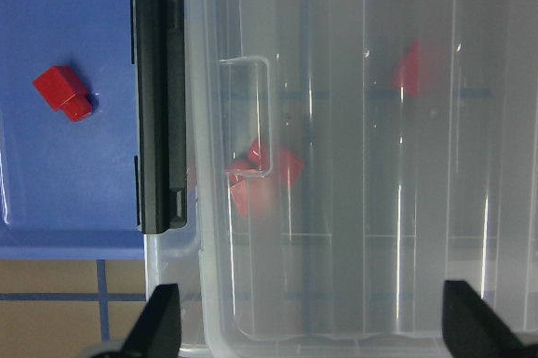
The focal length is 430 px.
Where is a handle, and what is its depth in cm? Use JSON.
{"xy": [160, 106], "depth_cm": 30.2}
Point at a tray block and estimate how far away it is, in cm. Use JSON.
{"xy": [64, 93], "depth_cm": 44.4}
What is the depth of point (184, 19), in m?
0.304
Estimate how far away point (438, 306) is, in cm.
29.7
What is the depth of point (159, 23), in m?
0.295
